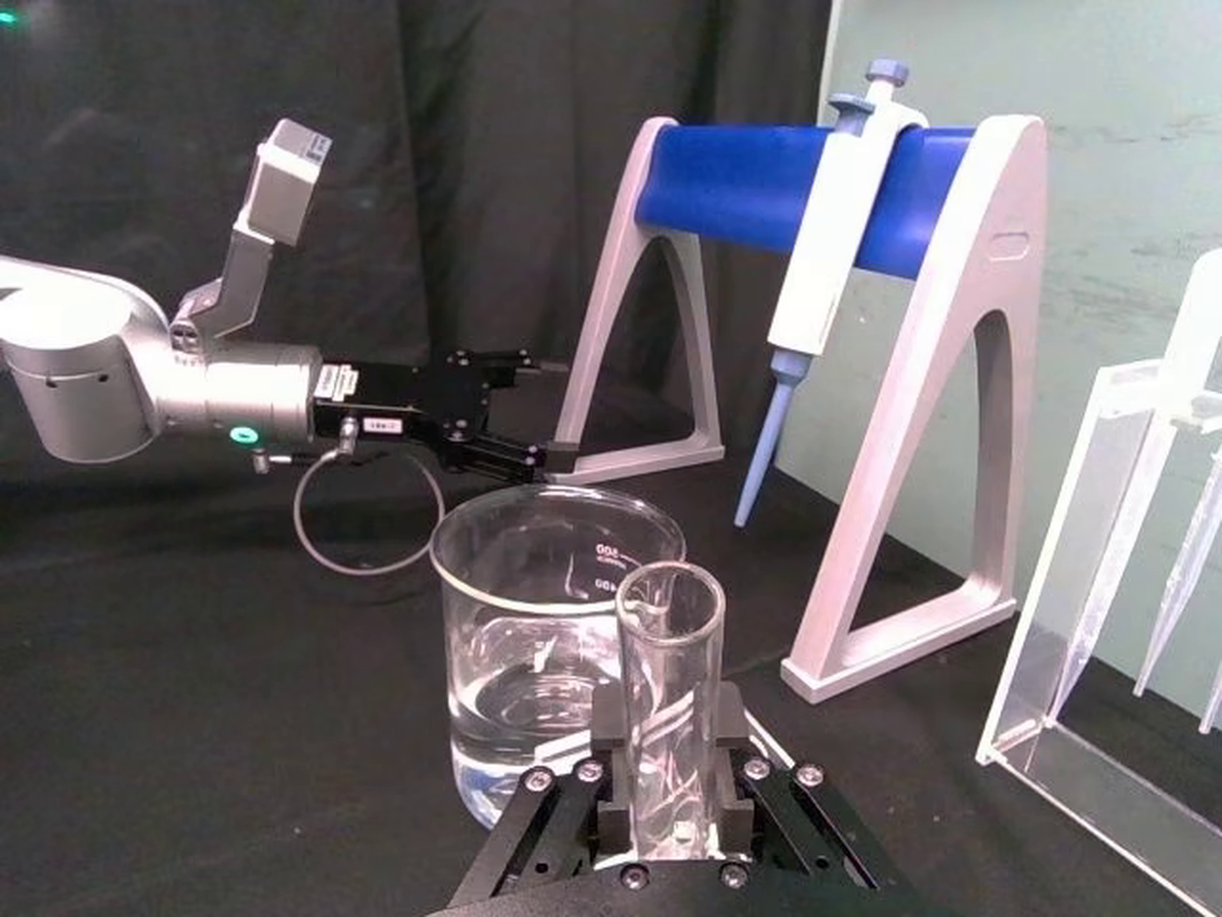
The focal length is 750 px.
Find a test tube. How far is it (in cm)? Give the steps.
Pixel: (684, 679)
Edge pixels: (627, 710), (715, 710)
Span in pixels = 715 - 627 = 88 px
Actual span ≈ 1.5 cm
Distance = focal length · actual span / span in pixels = 750 · 1.5 / 88 = 12.8 cm
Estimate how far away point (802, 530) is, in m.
0.563
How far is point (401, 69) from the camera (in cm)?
76.3
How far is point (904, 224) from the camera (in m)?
0.354
